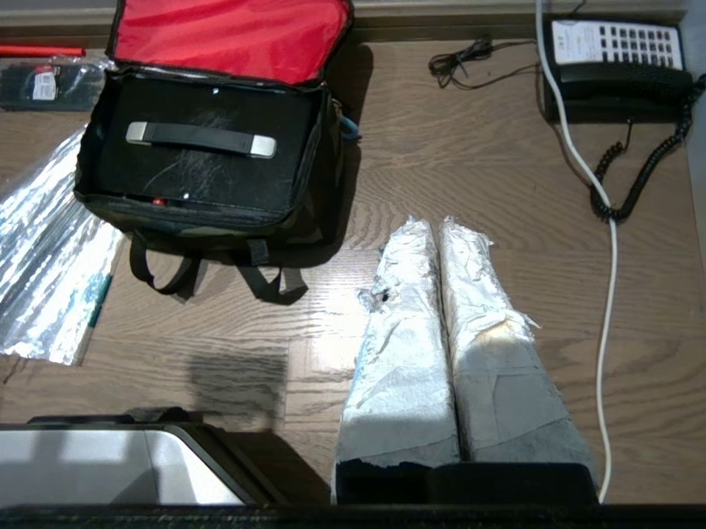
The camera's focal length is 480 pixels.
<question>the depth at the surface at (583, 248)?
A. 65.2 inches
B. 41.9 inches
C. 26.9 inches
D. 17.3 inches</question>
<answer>C</answer>
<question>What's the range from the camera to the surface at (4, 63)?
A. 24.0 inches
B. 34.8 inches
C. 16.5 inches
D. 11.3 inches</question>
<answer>B</answer>
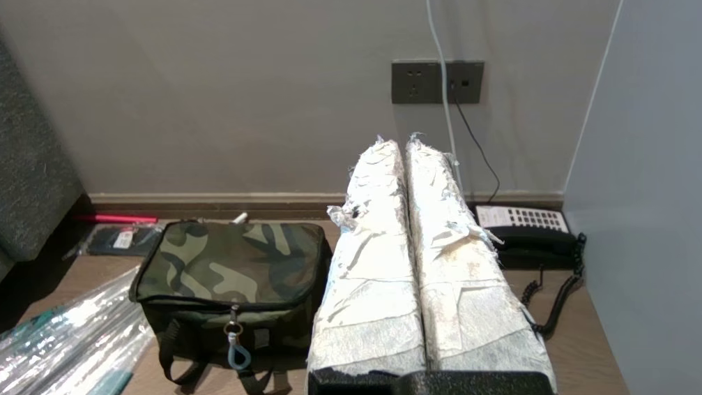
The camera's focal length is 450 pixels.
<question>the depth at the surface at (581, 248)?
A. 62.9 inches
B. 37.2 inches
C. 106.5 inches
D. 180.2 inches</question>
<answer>B</answer>
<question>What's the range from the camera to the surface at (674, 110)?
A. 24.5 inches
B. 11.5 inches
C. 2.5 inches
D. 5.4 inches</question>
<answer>A</answer>
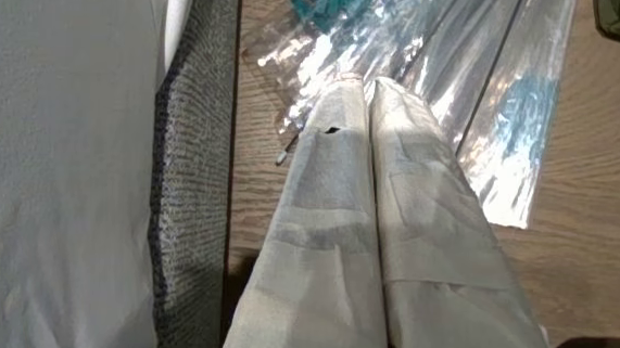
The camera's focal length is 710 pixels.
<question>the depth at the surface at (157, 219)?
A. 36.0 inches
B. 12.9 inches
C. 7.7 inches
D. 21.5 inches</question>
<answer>B</answer>
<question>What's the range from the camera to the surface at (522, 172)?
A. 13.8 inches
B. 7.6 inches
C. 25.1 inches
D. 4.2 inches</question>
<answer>C</answer>
